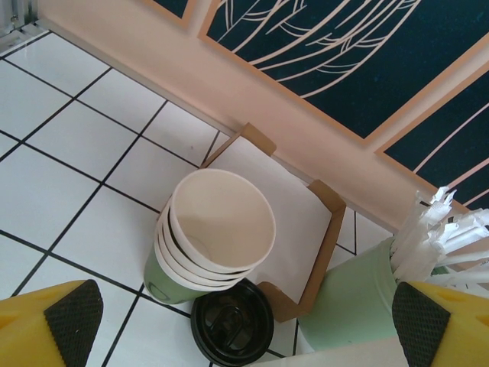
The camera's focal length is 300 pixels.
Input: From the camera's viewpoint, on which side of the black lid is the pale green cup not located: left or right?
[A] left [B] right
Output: [A]
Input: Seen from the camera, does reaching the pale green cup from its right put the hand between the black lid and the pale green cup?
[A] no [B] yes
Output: [A]
